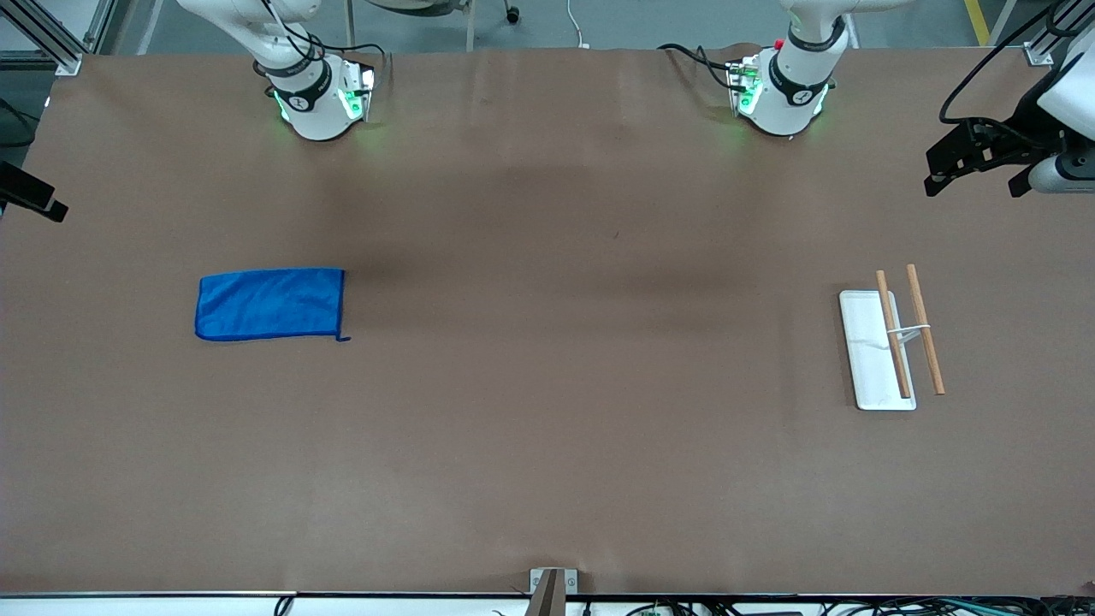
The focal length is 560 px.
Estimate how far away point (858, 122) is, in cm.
130.0
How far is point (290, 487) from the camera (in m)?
1.033
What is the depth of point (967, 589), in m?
0.948
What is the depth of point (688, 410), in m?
1.067
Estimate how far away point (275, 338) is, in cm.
113.8
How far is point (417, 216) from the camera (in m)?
1.230
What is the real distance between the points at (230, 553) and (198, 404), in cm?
29.2
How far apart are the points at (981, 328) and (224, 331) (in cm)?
152.7
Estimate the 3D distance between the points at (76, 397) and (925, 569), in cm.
160.5
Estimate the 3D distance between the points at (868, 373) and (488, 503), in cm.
76.7
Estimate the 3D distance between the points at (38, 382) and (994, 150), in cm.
158.2
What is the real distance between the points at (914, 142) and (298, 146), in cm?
142.0
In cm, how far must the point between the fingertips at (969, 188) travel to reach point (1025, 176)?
4.9
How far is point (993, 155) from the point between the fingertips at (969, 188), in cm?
8.5
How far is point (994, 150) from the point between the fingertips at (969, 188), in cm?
9.6
